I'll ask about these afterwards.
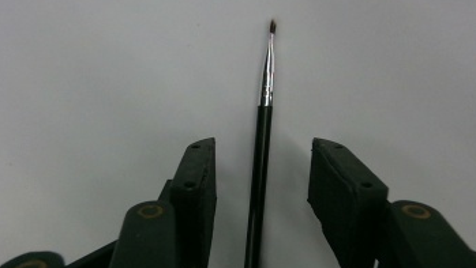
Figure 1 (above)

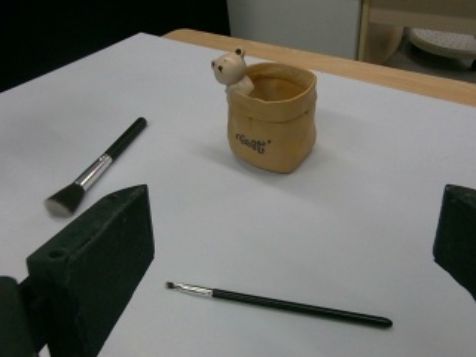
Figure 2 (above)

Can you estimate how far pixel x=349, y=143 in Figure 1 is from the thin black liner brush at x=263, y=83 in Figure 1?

4.3 cm.

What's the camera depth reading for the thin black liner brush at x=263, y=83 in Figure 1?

12.2 cm.

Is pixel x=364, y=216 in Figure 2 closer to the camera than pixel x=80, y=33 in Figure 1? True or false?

False.

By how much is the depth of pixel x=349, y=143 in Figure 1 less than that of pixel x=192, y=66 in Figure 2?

38.6 cm.

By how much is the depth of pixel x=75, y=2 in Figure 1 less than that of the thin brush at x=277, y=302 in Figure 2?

8.4 cm.

